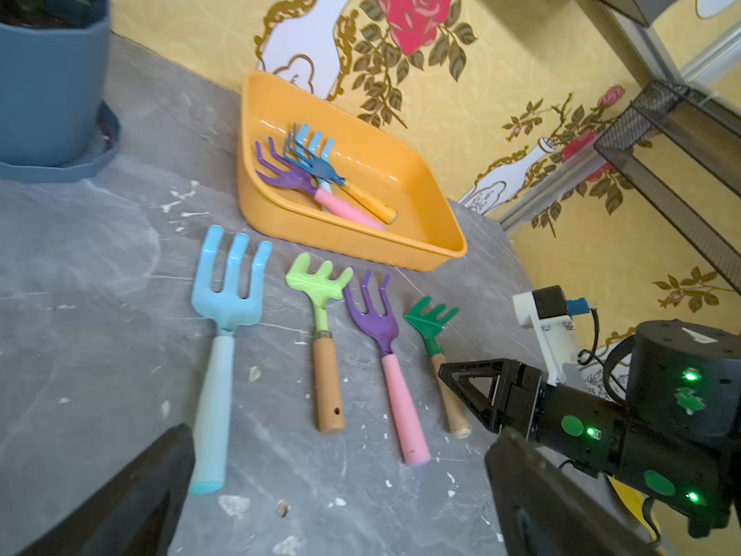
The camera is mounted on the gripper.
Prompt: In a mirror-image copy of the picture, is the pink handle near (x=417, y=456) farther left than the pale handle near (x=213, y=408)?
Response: Yes

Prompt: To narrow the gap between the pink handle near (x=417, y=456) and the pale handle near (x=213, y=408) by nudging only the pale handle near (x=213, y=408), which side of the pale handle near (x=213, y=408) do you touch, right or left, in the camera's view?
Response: Left

